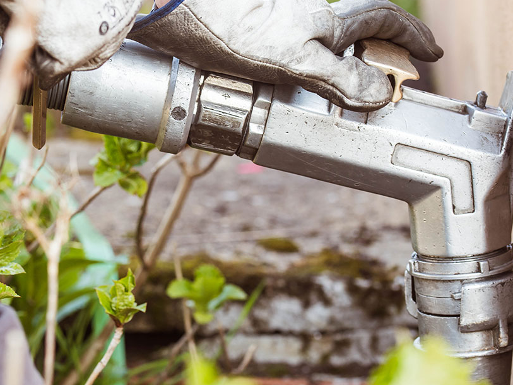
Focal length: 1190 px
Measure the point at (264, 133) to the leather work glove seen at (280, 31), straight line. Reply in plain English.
I'd say 76 mm.

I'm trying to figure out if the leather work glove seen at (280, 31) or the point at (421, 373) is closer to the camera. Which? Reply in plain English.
Closer: the point at (421, 373)

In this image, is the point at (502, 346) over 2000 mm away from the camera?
Nope

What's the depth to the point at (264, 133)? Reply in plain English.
Somewhere near 814 mm.

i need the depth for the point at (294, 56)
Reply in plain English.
775 mm, roughly.

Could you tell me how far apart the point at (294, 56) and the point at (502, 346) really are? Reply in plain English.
roughly 247 mm

